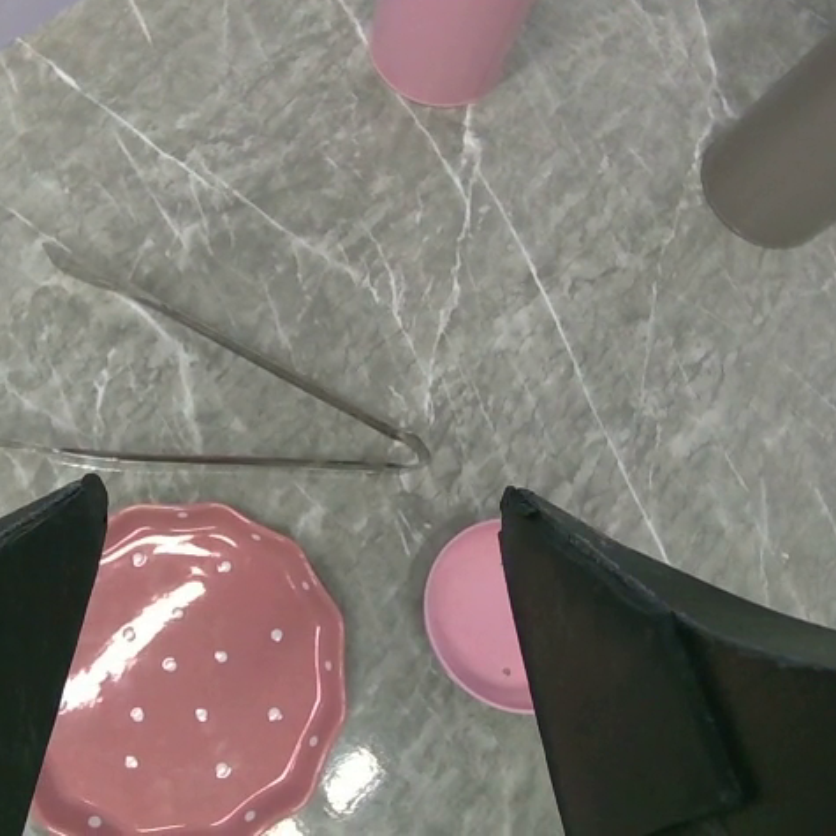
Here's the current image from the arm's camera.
### How close are the fingertips to the plate near (x=206, y=678), distance-wise (inches)?
11.3 inches.

